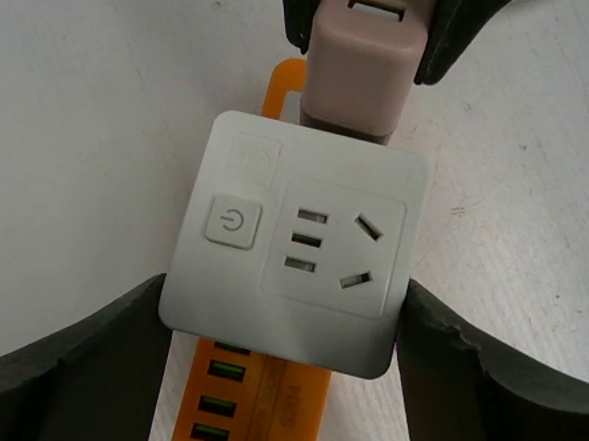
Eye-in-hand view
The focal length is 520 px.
**Question:** In this photo, which way must the white charger plug travel vertically to reach the orange power strip: up or down?
[A] up
[B] down
**Answer:** B

**Question:** Suppose the fingers open to 3 cm. Is the white charger plug too wide to slip between them?
[A] Yes
[B] No
**Answer:** A

